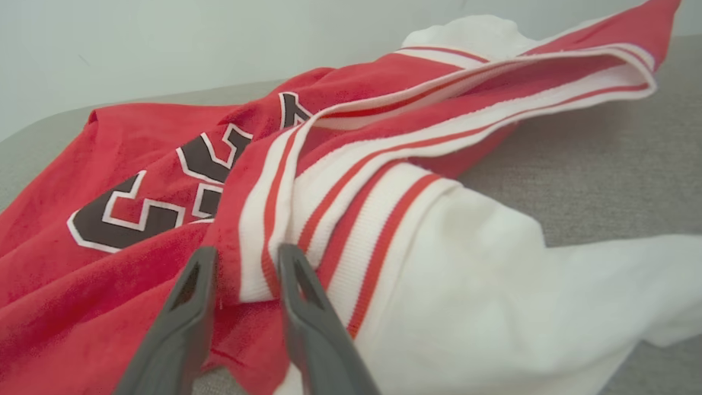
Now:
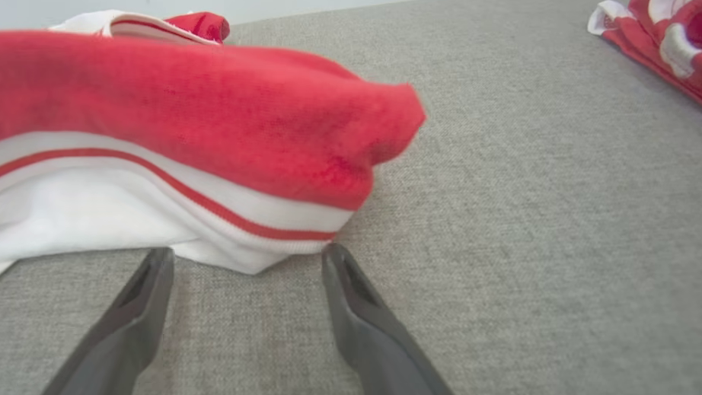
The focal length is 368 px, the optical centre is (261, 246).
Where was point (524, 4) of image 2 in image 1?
out of view
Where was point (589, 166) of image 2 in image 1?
out of view
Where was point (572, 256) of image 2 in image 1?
out of view
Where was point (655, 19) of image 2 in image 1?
out of view
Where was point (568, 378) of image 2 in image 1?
out of view
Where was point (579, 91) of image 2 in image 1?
out of view
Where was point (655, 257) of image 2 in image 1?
out of view
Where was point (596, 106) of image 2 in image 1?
out of view
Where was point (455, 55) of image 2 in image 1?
out of view
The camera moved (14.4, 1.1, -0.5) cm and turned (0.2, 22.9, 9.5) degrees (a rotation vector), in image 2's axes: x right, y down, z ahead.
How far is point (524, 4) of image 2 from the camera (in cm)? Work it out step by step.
Same point in image 1: out of view, so can't triangulate
Depth by eye ≈ 24.0 cm
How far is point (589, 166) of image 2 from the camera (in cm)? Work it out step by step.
Same point in image 1: out of view, so can't triangulate
Depth by eye ≈ 12.5 cm
